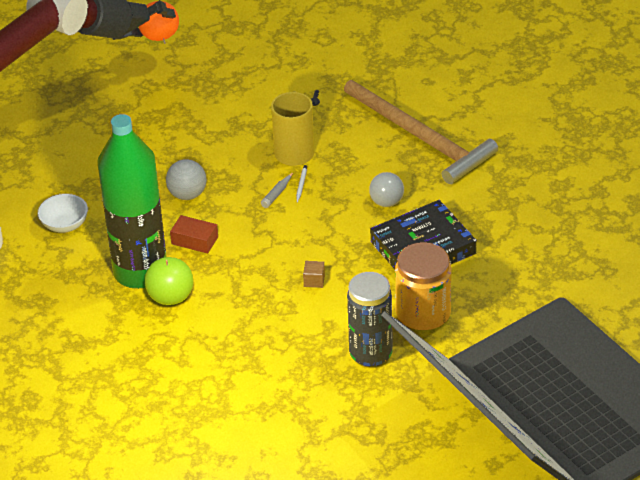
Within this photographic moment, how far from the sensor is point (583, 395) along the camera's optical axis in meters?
3.08

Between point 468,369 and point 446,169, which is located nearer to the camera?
point 468,369

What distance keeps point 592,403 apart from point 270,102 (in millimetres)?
877

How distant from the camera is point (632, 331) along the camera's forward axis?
3184 millimetres

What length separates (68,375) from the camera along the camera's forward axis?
3.16 meters

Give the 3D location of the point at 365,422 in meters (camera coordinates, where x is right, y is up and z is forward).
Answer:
(0.067, -0.270, 3.068)

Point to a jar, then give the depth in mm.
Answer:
[423,286], 3131 mm

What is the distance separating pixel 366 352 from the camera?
3.12m

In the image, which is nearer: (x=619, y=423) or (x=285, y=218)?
(x=619, y=423)

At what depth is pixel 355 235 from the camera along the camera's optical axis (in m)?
3.36

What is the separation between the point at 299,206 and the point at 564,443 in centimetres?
66.1

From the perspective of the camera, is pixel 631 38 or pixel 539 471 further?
pixel 631 38

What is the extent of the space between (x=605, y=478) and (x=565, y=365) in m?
0.22

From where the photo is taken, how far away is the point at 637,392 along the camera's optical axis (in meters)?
3.08

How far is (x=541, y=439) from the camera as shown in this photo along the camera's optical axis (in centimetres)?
301.7

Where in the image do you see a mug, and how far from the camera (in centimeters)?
(293, 128), 343.2 centimeters

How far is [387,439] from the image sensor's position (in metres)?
3.04

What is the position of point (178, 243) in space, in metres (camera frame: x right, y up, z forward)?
(-0.228, -0.006, 3.350)

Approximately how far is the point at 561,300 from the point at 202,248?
22.86 inches
